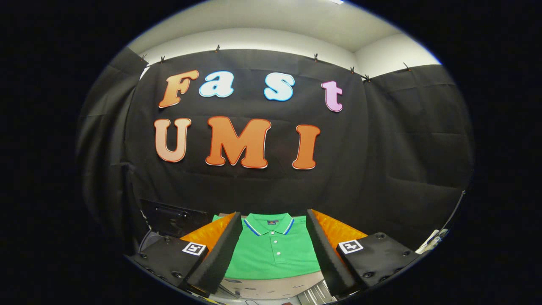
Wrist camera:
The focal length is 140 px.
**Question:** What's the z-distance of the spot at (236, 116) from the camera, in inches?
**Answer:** 29.9in

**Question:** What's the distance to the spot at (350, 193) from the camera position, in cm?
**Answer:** 92.2cm

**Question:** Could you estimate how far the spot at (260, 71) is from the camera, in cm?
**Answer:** 76.1cm

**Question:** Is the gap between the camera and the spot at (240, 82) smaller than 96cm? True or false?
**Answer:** True

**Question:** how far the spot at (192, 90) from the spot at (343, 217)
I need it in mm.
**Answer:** 1590mm

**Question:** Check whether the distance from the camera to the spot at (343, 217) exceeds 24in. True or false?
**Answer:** True

